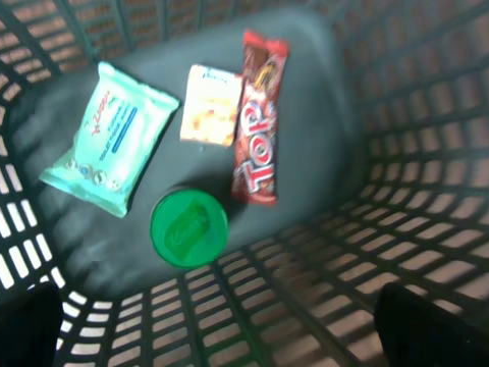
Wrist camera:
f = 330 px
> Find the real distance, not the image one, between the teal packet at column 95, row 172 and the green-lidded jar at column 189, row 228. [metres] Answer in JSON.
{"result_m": 0.114}
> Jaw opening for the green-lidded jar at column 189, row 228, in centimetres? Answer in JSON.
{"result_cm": 6.4}
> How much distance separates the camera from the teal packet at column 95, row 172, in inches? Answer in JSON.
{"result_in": 12.4}
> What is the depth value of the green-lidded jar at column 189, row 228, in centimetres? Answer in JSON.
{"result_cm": 27.0}
